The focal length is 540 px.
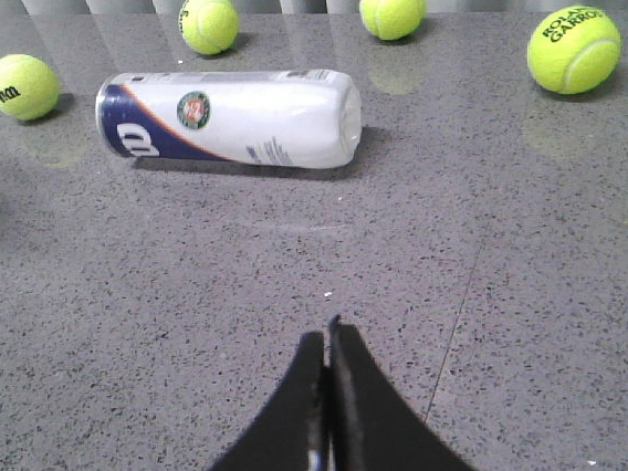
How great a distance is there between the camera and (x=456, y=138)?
416 mm

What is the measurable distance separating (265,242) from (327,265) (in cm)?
5.3

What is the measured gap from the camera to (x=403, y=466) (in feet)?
0.222

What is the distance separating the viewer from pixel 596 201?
33.5cm

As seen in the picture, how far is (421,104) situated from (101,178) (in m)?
0.285

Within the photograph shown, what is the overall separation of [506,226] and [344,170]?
0.436 feet

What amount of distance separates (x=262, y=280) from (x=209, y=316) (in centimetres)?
3.9

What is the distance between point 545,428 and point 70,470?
0.741 feet

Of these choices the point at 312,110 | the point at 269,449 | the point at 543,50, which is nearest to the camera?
the point at 269,449

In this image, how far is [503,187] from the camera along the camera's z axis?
1.188ft

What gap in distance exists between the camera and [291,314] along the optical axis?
318 millimetres

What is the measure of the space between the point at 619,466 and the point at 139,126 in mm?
381

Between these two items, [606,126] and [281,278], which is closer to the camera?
[281,278]

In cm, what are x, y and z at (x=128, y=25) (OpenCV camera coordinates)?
(-26.3, -29.8, 77.7)

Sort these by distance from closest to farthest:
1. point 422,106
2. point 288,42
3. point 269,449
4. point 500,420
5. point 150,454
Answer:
point 269,449
point 500,420
point 150,454
point 422,106
point 288,42

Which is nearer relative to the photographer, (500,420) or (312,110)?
(500,420)

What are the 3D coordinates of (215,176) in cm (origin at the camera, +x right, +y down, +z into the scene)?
(-8.1, -4.9, 44.5)

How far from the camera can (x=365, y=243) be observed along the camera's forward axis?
13.77 inches

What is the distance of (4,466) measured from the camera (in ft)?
0.930

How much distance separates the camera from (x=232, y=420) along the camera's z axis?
0.275 meters

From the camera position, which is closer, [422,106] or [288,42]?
[422,106]

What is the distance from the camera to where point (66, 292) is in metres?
0.373

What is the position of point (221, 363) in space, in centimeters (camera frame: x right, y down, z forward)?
(-5.1, 7.0, 30.3)
